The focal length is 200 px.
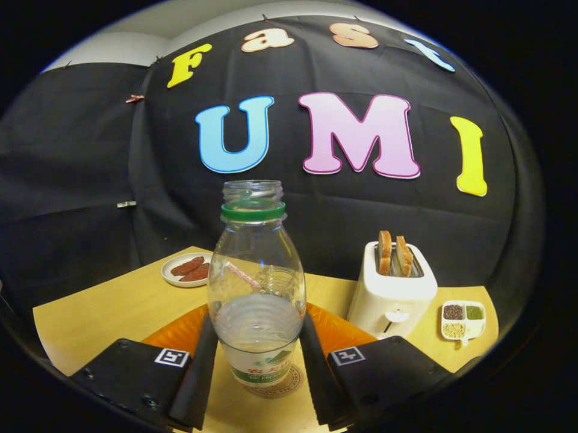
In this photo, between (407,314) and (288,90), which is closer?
(407,314)

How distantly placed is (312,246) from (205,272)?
0.35m

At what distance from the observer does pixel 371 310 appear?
0.23 metres

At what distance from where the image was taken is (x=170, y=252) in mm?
887

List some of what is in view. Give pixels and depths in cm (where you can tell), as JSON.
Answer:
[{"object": "orange mat", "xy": [333, 328], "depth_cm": 9.9}, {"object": "toaster", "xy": [392, 288], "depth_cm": 22.4}, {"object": "round coaster", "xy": [285, 385]}, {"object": "small divided dish", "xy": [462, 320]}, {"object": "yellow table", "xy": [110, 313], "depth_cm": 27.9}]

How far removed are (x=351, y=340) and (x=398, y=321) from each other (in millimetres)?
189

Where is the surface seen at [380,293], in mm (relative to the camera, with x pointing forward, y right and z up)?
(226, 126, -114)

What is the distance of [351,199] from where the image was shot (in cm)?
56.2

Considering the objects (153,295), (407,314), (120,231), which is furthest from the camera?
(120,231)

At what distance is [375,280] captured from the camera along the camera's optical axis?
0.25 m

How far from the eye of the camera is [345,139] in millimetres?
529

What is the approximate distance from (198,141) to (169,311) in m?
0.72

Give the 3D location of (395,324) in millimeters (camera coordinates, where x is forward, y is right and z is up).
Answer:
(215, 164, -174)

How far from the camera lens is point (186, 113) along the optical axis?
69.4 centimetres

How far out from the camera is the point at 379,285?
0.777ft

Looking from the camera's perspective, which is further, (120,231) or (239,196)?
(120,231)

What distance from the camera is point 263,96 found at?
1.885 feet

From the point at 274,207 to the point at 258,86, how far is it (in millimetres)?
731
